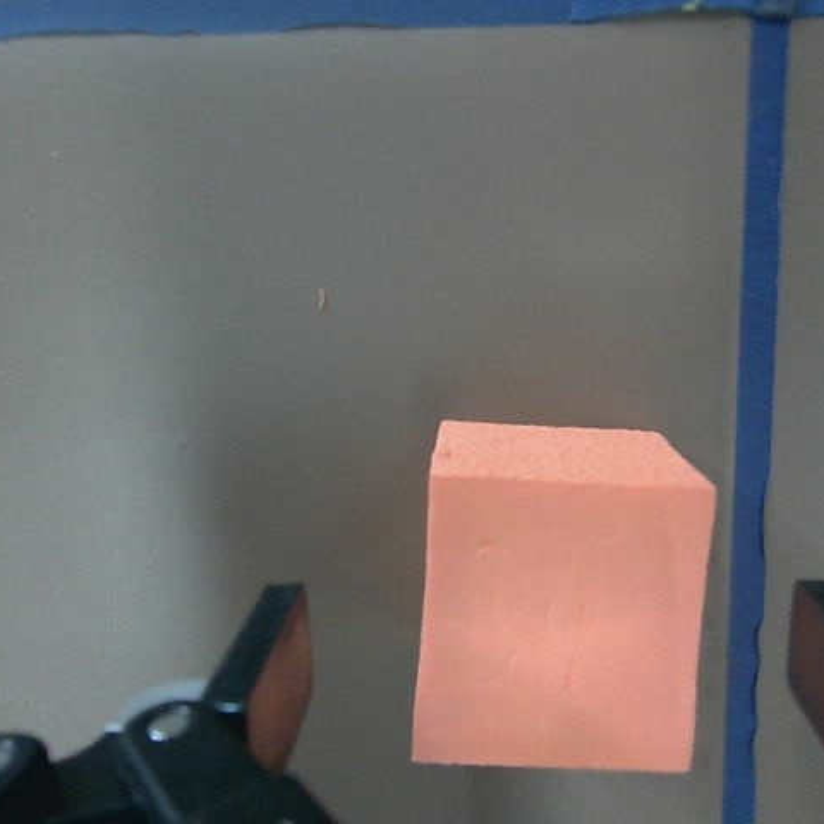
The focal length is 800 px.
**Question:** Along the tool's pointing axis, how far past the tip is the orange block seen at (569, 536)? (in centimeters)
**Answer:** 0.5 centimeters

